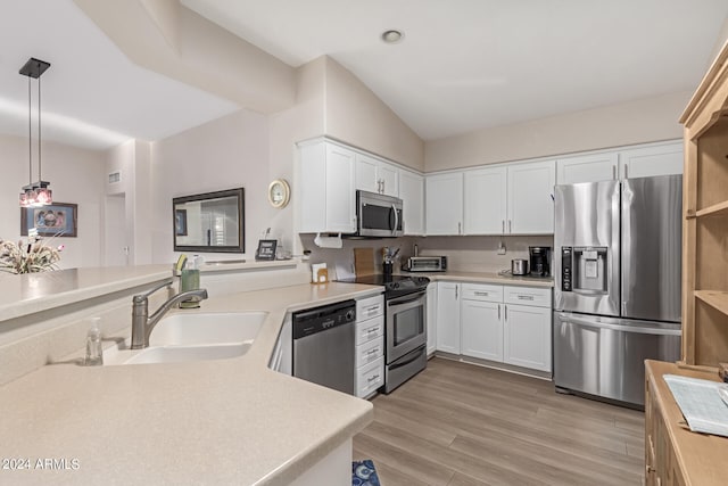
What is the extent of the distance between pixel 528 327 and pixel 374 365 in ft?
5.07

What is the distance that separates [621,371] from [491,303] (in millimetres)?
1131

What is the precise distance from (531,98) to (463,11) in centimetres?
137

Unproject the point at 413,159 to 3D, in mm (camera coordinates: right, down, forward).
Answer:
(589, -989, 4180)

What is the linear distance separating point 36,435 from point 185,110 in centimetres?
412

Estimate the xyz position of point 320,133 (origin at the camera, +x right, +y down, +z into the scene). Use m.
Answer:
(-0.37, -0.92, 2.95)

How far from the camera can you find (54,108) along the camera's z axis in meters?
3.90

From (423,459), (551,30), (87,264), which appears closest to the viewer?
(423,459)

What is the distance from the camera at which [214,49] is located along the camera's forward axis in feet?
8.06

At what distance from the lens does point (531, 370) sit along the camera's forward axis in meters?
3.35

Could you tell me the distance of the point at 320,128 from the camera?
9.67 feet

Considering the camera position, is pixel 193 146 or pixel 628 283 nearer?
pixel 628 283

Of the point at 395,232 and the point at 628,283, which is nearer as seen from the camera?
the point at 628,283

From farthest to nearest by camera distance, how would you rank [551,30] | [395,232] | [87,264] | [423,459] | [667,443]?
[87,264]
[395,232]
[551,30]
[423,459]
[667,443]

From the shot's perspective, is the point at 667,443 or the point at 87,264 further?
the point at 87,264

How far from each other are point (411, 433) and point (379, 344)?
28.7 inches

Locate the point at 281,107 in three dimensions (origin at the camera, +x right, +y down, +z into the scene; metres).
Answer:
(-0.74, -1.21, 3.14)

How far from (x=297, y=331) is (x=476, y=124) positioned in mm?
3070

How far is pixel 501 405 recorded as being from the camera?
274 cm

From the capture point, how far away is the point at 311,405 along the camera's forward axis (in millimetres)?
746

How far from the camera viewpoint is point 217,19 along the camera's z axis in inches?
95.0

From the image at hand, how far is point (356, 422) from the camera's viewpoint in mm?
697

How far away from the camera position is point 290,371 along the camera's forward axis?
211 cm
